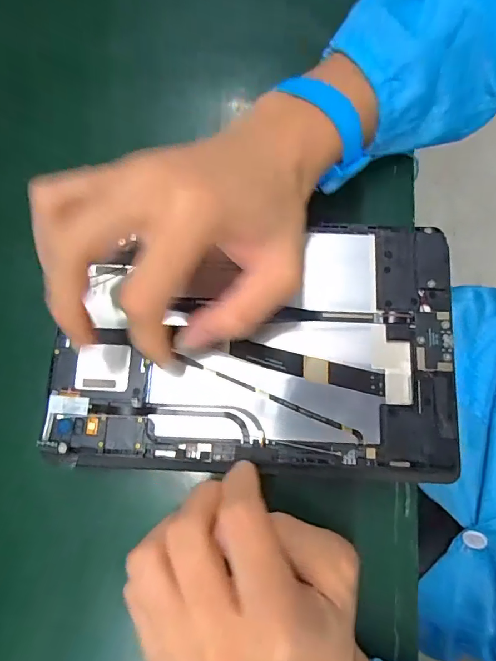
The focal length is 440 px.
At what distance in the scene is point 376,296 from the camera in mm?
271

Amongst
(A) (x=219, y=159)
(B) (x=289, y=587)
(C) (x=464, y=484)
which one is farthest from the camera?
(C) (x=464, y=484)

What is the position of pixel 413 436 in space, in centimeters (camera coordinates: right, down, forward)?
(9.6, 6.2, 25.4)

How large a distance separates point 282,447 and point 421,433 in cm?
8.1

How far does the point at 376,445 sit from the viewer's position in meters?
0.253

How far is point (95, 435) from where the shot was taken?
0.833 ft

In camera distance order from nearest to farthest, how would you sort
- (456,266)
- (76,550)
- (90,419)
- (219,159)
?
1. (219,159)
2. (90,419)
3. (76,550)
4. (456,266)

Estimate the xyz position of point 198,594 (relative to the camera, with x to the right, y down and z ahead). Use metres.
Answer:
(-0.020, 0.107, 0.176)

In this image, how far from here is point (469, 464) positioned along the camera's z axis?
42.7cm

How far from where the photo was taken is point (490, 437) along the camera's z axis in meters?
0.420

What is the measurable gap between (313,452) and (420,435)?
0.063 metres

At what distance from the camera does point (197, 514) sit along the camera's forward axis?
0.638 feet

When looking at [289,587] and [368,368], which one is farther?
[368,368]

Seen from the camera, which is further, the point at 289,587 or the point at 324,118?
the point at 324,118

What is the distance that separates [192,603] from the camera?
0.175 meters

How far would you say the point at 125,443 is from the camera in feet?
0.829

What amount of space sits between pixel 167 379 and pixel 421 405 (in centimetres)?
15.2

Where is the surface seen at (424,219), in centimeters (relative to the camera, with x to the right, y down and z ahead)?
(51.2, -32.3, 126.7)

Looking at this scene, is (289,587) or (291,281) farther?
(291,281)

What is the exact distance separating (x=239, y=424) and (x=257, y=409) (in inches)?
0.53

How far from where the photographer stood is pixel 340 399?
0.853ft

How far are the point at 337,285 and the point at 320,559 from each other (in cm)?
22.0

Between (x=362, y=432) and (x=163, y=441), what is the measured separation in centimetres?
11.6
